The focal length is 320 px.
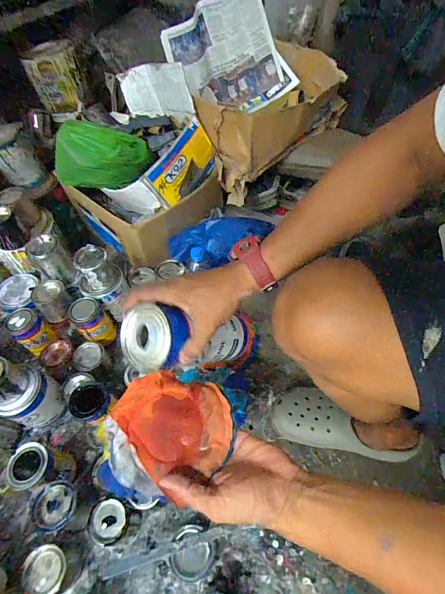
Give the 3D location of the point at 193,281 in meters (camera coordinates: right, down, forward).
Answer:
(-0.037, -0.019, 0.406)

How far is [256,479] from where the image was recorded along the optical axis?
31.5 cm

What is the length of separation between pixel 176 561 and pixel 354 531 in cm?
36.9

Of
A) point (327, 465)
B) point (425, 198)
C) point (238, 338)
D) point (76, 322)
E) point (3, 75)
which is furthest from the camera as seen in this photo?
point (3, 75)

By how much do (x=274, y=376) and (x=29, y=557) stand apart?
21.89 inches

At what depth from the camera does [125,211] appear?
91.6cm

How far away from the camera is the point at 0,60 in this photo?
0.909 m

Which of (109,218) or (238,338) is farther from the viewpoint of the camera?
(109,218)

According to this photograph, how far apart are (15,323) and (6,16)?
0.859 metres

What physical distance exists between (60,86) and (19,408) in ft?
3.104

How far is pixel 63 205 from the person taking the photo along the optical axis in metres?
0.922

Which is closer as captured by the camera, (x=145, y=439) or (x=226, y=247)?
(x=145, y=439)

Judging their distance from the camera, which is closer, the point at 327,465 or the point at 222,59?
the point at 327,465

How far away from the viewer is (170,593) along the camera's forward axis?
0.544 meters

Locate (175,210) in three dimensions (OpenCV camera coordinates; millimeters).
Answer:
(-124, -226, 836)

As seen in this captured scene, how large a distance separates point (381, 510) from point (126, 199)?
0.812 m

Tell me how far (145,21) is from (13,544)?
1.319 m

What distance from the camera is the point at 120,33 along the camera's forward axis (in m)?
0.982

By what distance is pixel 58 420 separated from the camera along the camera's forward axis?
2.343 ft

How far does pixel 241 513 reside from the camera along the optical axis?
29.7cm

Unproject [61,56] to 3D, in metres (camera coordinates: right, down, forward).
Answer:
(-0.468, -0.700, 0.932)

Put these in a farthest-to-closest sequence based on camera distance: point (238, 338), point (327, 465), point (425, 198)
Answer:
point (327, 465) → point (238, 338) → point (425, 198)

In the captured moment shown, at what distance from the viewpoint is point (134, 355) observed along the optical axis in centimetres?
40.0
